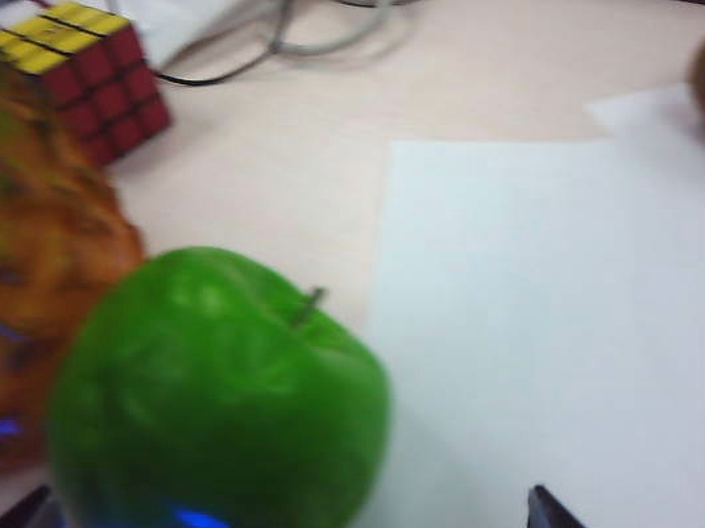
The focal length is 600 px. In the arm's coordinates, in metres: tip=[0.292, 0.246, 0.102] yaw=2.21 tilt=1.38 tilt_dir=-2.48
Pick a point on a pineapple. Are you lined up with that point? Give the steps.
Pineapple: at (25, 236)
Going straight down, the gripper lands: below the picture
Offset right in the picture ≈ -0.066 m
Offset up in the picture ≈ 0.058 m
Picture right, in the arm's axes = (cos(yaw), sin(yaw)) = (cos(2.21), sin(2.21)) = (-0.597, 0.803)
Picture up, in the arm's axes = (-sin(yaw), cos(yaw)) = (-0.803, -0.597)
Move = offset right × picture right + offset up × picture up = -0.066 × (-0.597, 0.803) + 0.058 × (-0.803, -0.597) = (-0.007, -0.088) m
Goal = tip + move = (0.292, 0.246) + (-0.007, -0.088) = (0.285, 0.158) m
Distance to move = √((-0.007)² + (-0.088)²) = 0.088 m
Lined up (within 0.02 m)? 0.088 ≥ 0.02, so no
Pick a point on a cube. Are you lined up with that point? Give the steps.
Cube: at (81, 50)
Going straight down, the gripper lands: below the picture
Offset right in the picture ≈ -0.120 m
Offset up in the picture ≈ 0.219 m
Picture right, in the arm's axes = (cos(yaw), sin(yaw)) = (cos(2.21), sin(2.21)) = (-0.597, 0.803)
Picture up, in the arm's axes = (-sin(yaw), cos(yaw)) = (-0.803, -0.597)
Move = offset right × picture right + offset up × picture up = -0.120 × (-0.597, 0.803) + 0.219 × (-0.803, -0.597) = (-0.104, -0.227) m
Goal = tip + move = (0.292, 0.246) + (-0.104, -0.227) = (0.188, 0.019) m
Distance to move = √((-0.104)² + (-0.227)²) = 0.250 m
Lined up (within 0.02 m)? 0.250 ≥ 0.02, so no
